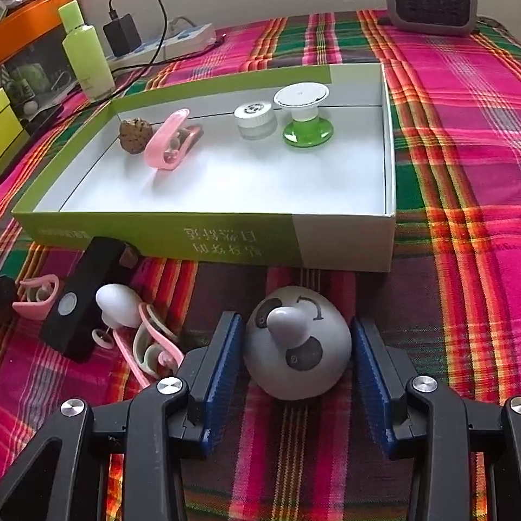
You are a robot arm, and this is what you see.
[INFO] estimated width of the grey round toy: 39 mm.
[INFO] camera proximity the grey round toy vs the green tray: The grey round toy.
